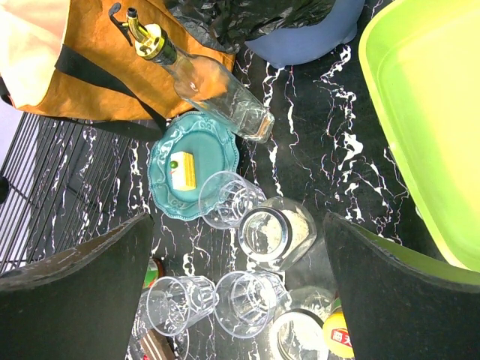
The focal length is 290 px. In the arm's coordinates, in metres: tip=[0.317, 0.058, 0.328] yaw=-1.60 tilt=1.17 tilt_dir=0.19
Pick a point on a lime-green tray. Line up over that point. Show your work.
Lime-green tray: pixel (421, 45)
Going straight down, the gripper lands at: (345, 243)
Error right in the picture ≈ 0.130 m
Error up in the picture ≈ 0.265 m
Picture right, in the arm's axes = (cos(yaw), sin(yaw)) = (cos(-1.60), sin(-1.60)) = (-0.029, -1.000)
Picture up, in the arm's axes = (-sin(yaw), cos(yaw)) = (1.000, -0.029)
Move = error right * picture right + error up * picture up = 0.130 * (-0.029, -1.000) + 0.265 * (1.000, -0.029) = (0.261, -0.138) m
Target = tip + move = (0.317, 0.058) + (0.261, -0.138) = (0.578, -0.080) m
Distance to move = sqrt(0.261^2 + (-0.138)^2) = 0.295 m
Lined up already (within 0.02 m)? 0.295 >= 0.02, so no
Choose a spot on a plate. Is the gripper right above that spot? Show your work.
Plate: pixel (196, 134)
Going straight down, the gripper lands at: (345, 243)
Error right in the picture ≈ -0.251 m
Error up in the picture ≈ 0.211 m
Picture right, in the arm's axes = (cos(yaw), sin(yaw)) = (cos(-1.60), sin(-1.60)) = (-0.029, -1.000)
Picture up, in the arm's axes = (-sin(yaw), cos(yaw)) = (1.000, -0.029)
Move = error right * picture right + error up * picture up = -0.251 * (-0.029, -1.000) + 0.211 * (1.000, -0.029) = (0.218, 0.245) m
Target = tip + move = (0.317, 0.058) + (0.218, 0.245) = (0.535, 0.303) m
Distance to move = sqrt(0.218^2 + 0.245^2) = 0.328 m
Lined up (within 0.02 m)? 0.328 >= 0.02, so no
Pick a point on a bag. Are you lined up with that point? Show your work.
Bag: pixel (69, 65)
Going straight down, the gripper lands at: (345, 243)
Error right in the picture ≈ -0.274 m
Error up in the picture ≈ 0.221 m
Picture right, in the arm's axes = (cos(yaw), sin(yaw)) = (cos(-1.60), sin(-1.60)) = (-0.029, -1.000)
Picture up, in the arm's axes = (-sin(yaw), cos(yaw)) = (1.000, -0.029)
Move = error right * picture right + error up * picture up = -0.274 * (-0.029, -1.000) + 0.221 * (1.000, -0.029) = (0.229, 0.268) m
Target = tip + move = (0.317, 0.058) + (0.229, 0.268) = (0.546, 0.326) m
Distance to move = sqrt(0.229^2 + 0.268^2) = 0.353 m
Lined up (within 0.02 m)? 0.353 >= 0.02, so no
